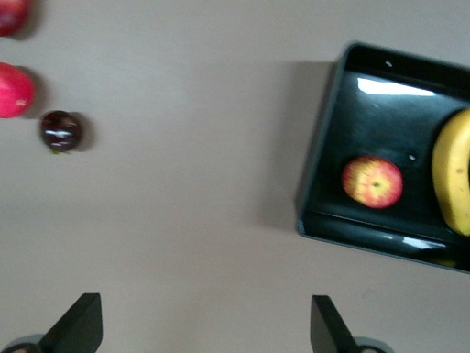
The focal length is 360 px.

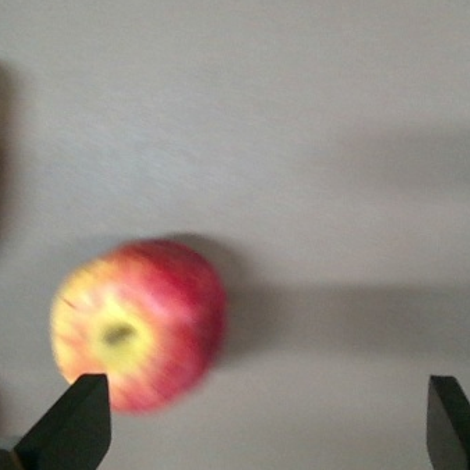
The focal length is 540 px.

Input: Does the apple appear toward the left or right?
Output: Left.
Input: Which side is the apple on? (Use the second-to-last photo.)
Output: Right.
